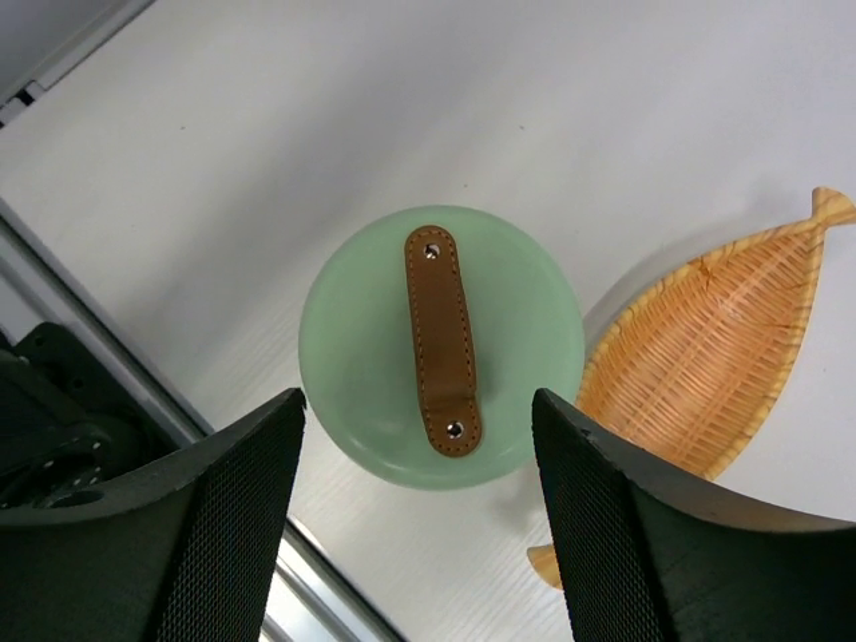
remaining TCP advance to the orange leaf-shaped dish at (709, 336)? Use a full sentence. Only counting the approach direction, the orange leaf-shaped dish at (709, 336) is forward of the fingertip plane by 5.4 inches.
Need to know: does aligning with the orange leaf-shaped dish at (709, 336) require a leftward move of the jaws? Nope.
